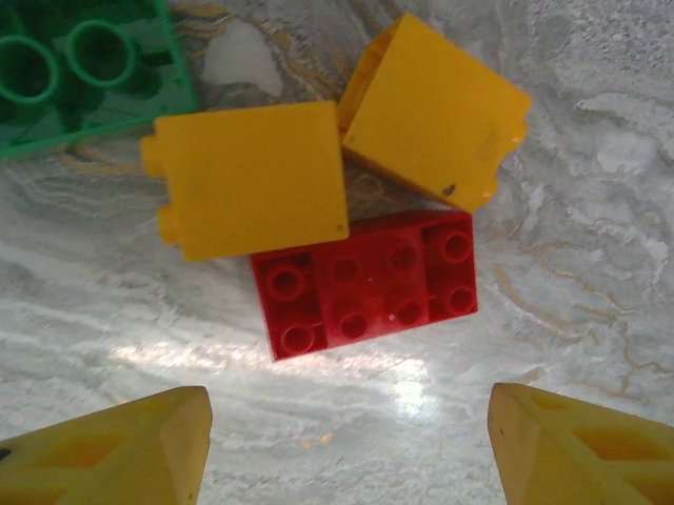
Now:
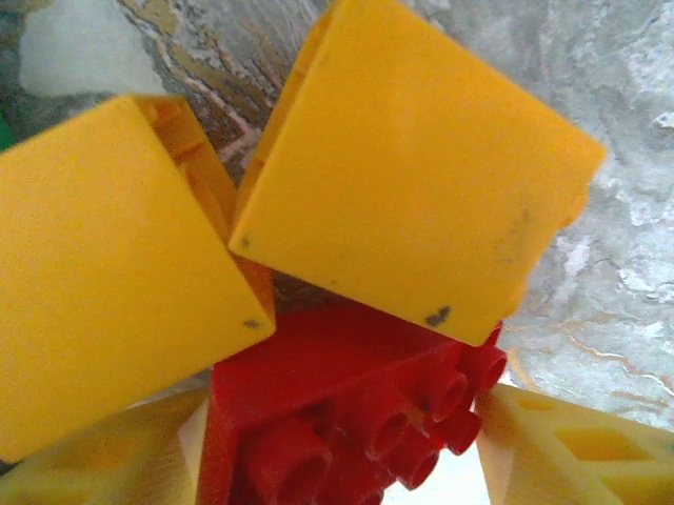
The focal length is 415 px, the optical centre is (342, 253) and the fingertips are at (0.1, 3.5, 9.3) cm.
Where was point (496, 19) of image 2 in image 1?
[472, 42]
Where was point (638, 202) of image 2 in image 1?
[573, 159]
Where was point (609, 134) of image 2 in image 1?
[548, 113]
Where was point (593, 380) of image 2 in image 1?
[558, 294]
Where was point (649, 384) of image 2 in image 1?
[599, 300]
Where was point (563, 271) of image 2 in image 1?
[528, 207]
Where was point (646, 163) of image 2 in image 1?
[574, 133]
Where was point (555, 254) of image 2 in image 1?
[521, 194]
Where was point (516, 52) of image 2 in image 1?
[485, 61]
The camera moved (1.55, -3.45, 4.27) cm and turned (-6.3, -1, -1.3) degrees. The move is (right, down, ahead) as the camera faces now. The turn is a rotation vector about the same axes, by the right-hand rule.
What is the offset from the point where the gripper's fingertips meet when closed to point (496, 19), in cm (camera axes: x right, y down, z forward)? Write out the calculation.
In image 1: (472, 42)
Lens distortion: small
Corrected for the turn = (472, 42) rotated by (6.3, 1, 1.3) degrees = (495, -17)
Parallax in y = -17 − 19 = -36 px
Pixels from centre = -17 − 253 = -270 px
Depth = (focal length × move down − pixels from centre × move ahead) / parallax = (415 × (-3.45) − (-270) × 4.27) / (-36) = (-1431.75 − (-1152.9)) / (-36) = -278.85 / (-36) = 7.7 cm
Right of the camera = (x − centre x) × depth / focal length = (496 − 342) × 7.7 / 415 = 2.9 cm
Down from the camera = (y − centre y) × depth / focal length = (19 − 253) × 7.7 / 415 = -4.3 cm
Offset = (right, down, depth) − fingertips = (2.9, -4.3, 7.7) − (0.1, 3.5, 9.3) = (2.8, -7.8, -1.6) cm
Between the fingers? no
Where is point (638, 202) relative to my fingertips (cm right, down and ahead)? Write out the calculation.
In image 1: (573, 159)
Lens distortion: small
Corrected for the turn = (573, 159) rotated by (6.3, 1, 1.3) degrees = (593, 114)
Parallax in y = 114 − 202 = -88 px
Pixels from centre = 114 − 253 = -139 px
Depth = (focal length × move down − pixels from centre × move ahead) / parallax = (415 × (-3.45) − (-139) × 4.27) / (-88) = (-1431.75 − (-593.53)) / (-88) = -838.22 / (-88) = 9.5 cm
Right of the camera = (x − centre x) × depth / focal length = (638 − 342) × 9.5 / 415 = 6.8 cm
Down from the camera = (y − centre y) × depth / focal length = (202 − 253) × 9.5 / 415 = -1.2 cm
Offset = (right, down, depth) − fingertips = (6.8, -1.2, 9.5) − (0.1, 3.5, 9.3) = (6.7, -4.7, 0.2) cm
Between the fingers? no
